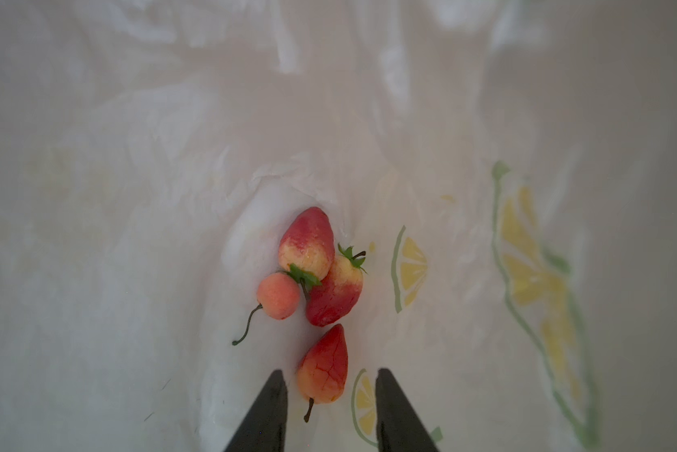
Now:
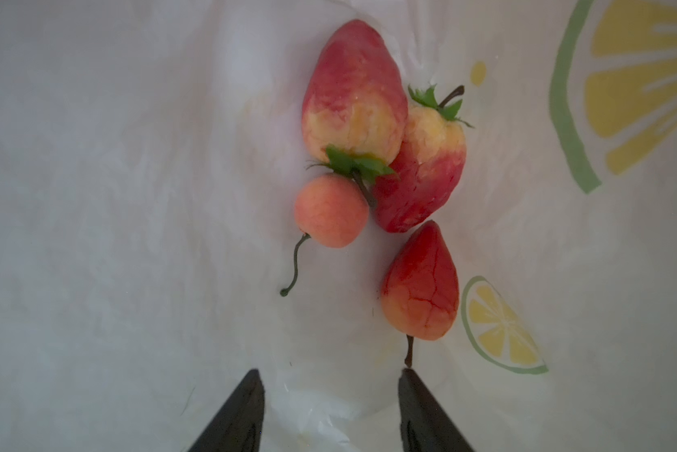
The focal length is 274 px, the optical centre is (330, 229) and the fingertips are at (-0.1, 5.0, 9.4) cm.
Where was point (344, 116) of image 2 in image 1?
[302, 252]
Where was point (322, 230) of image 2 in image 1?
[269, 302]
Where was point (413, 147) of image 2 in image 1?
[333, 275]
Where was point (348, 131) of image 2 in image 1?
[303, 259]
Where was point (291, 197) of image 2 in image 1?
[258, 281]
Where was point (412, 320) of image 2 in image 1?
[314, 384]
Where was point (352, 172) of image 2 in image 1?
[300, 280]
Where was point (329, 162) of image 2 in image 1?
[289, 272]
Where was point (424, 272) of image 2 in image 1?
[328, 352]
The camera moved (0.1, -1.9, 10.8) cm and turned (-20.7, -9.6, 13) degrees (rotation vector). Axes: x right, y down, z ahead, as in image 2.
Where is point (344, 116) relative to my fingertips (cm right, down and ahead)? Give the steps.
Match in image 1: (302, 252)
Lens distortion: small, but non-square pixels can throw off triangulation
Estimated depth ≈ 12.0 cm
Right of the camera ≈ 0.6 cm
Down from the camera ≈ -4.6 cm
From the fingertips = (right, down, depth) - fingertips = (0.6, -4.6, 12.0) - (-0.1, 5.0, 9.4) = (0.7, -9.6, 2.6) cm
Between the fingers? no
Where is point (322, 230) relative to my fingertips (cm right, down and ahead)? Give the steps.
Match in image 1: (269, 302)
Lens distortion: small, but non-square pixels can throw off triangulation
Estimated depth ≈ 13.5 cm
Right of the camera = (x - centre x) * depth / focal length = (322 - 330) * 13.5 / 274 = -0.4 cm
Down from the camera = (y - centre y) * depth / focal length = (230 - 229) * 13.5 / 274 = 0.0 cm
From the fingertips = (right, down, depth) - fingertips = (-0.4, 0.0, 13.5) - (-0.1, 5.0, 9.4) = (-0.3, -5.0, 4.1) cm
Between the fingers? no
